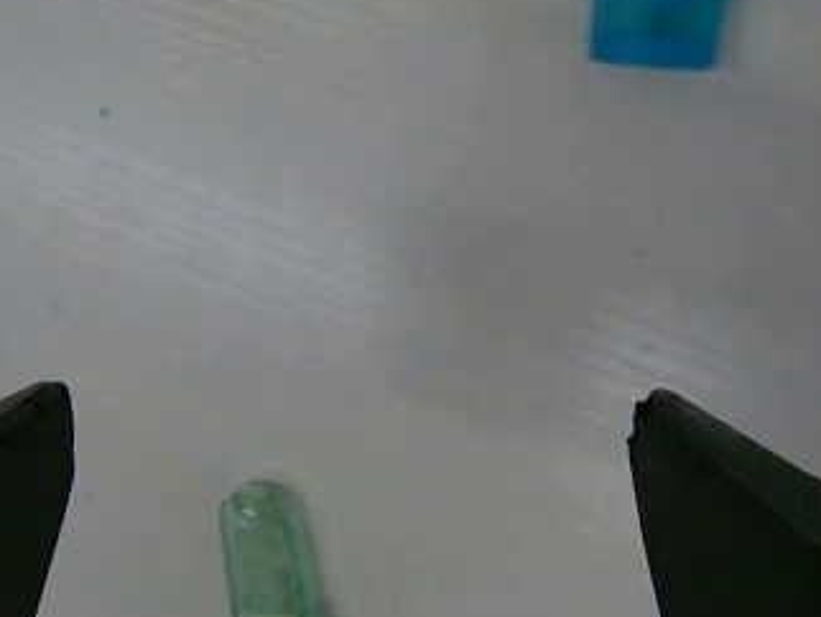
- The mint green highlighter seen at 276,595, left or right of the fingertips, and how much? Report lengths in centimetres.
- 2.6 centimeters to the left
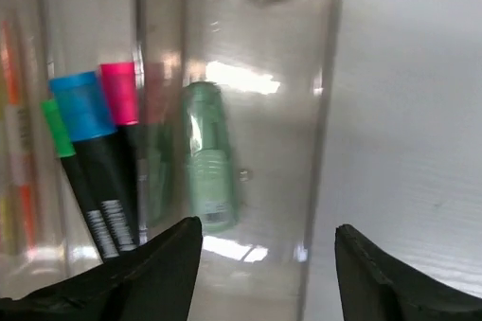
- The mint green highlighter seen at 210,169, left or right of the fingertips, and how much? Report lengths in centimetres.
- 3.6 centimeters to the left
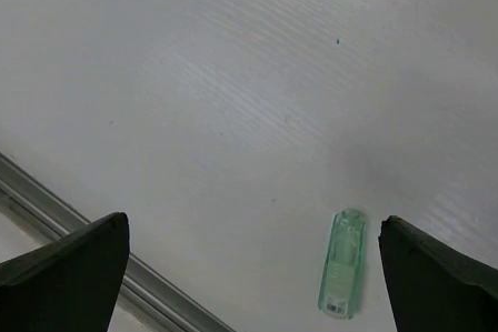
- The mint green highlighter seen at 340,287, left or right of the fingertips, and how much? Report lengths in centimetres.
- 5.4 centimeters to the right
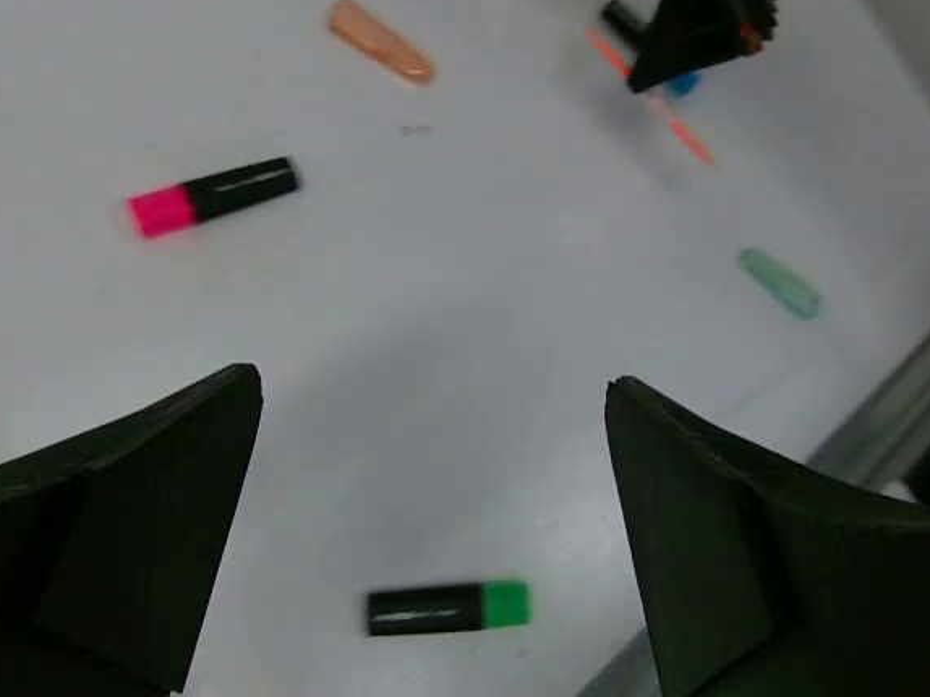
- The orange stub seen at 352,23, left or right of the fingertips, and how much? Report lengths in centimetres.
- 7.2 centimeters to the left
